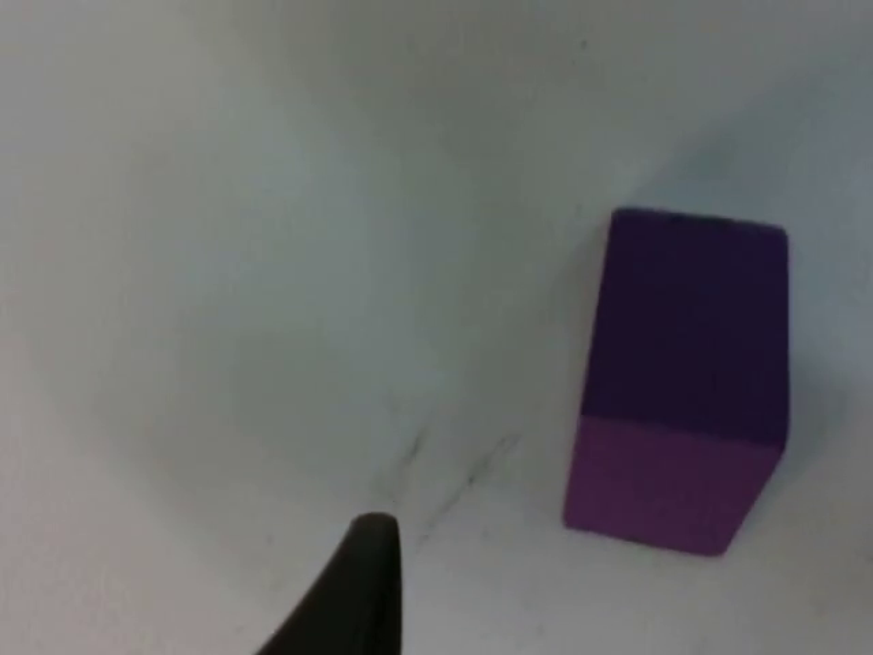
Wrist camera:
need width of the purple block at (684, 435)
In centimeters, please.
about 3.0 cm
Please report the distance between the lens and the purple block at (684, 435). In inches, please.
about 4.9 in
